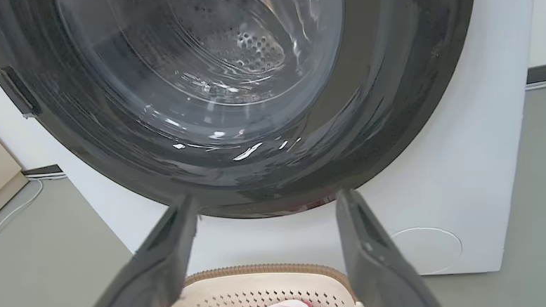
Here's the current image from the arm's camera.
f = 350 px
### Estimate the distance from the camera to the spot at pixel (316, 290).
0.452m

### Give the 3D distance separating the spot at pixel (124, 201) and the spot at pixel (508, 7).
0.520m

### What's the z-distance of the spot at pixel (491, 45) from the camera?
0.285m

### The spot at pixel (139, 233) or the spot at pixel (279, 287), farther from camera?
The spot at pixel (139, 233)

